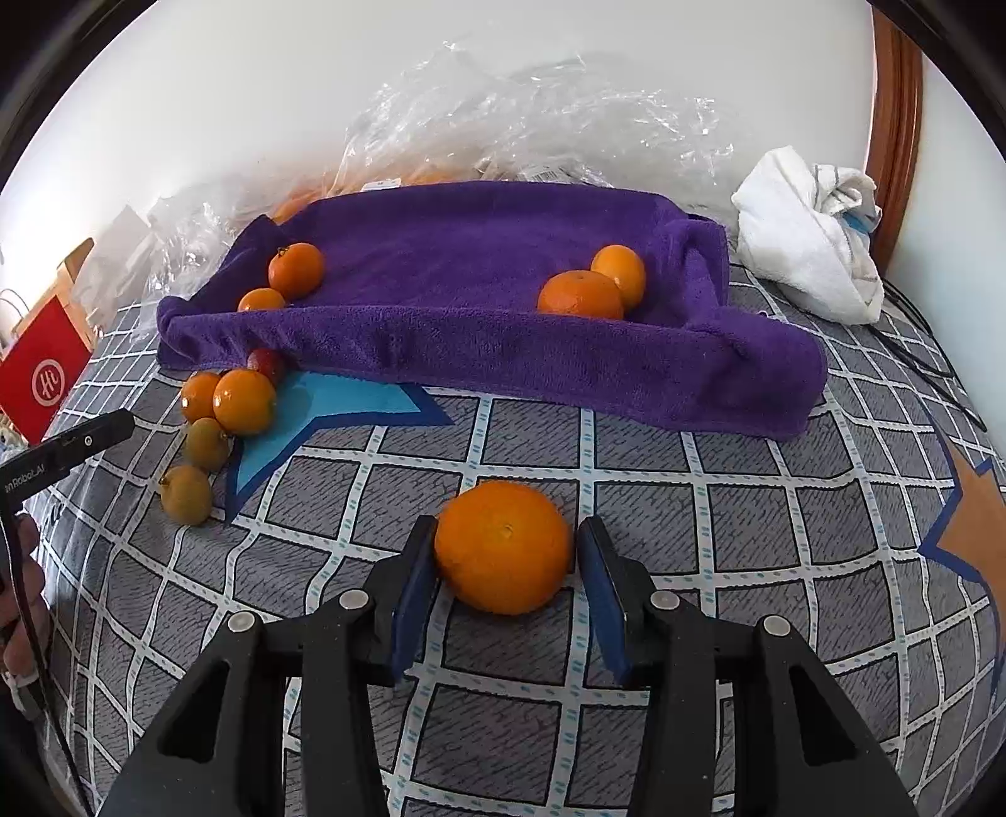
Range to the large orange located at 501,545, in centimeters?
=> 9.8
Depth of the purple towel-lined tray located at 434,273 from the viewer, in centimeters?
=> 23.5
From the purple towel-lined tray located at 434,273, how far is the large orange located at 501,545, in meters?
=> 0.196
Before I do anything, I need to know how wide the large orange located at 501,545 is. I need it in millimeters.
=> 38
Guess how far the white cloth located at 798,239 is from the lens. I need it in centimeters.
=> 18.5
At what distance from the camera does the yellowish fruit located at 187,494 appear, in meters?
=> 0.119
